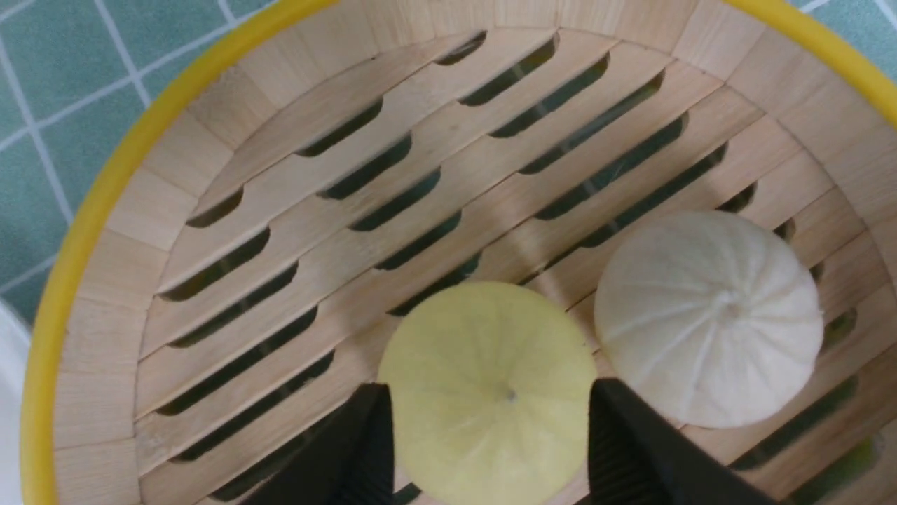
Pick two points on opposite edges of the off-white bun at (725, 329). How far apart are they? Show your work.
Physical size ~ 5.1 cm
Edge pixels: (627, 240), (796, 394)
Size in the image = sqrt((796 - 627)**2 + (394 - 240)**2) = 229 px
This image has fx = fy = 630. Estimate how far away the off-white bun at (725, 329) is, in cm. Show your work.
Depth = focal length * physical size / size in the image = 630 * 5.1 / 229 = 14.0 cm
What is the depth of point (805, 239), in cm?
17.8
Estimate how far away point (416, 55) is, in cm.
18.9
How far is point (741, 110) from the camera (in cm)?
17.8
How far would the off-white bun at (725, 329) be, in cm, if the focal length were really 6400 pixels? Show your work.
Depth = focal length * physical size / size in the image = 6400 * 5.1 / 229 = 142.5 cm
